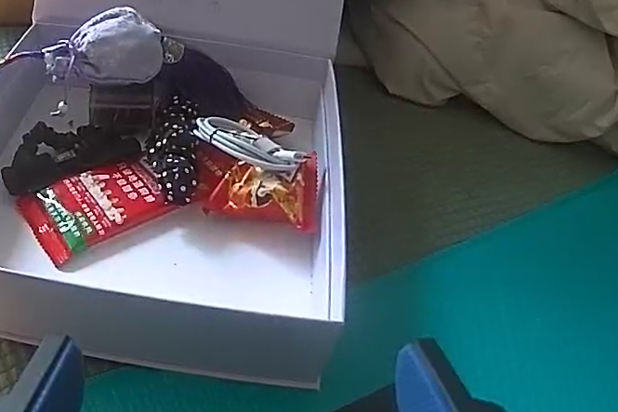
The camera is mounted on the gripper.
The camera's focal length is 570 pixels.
**Question:** To set a cup down as far from the red snack bag located at (74, 214) as possible, which side of the image should it go on, left or right?
A: right
B: left
**Answer:** A: right

**Question:** Of two statements, 'the red snack bag located at (74, 214) is left of the centre' and 'the red snack bag located at (74, 214) is right of the centre', which is false, the second or the first?
A: the first
B: the second
**Answer:** B: the second

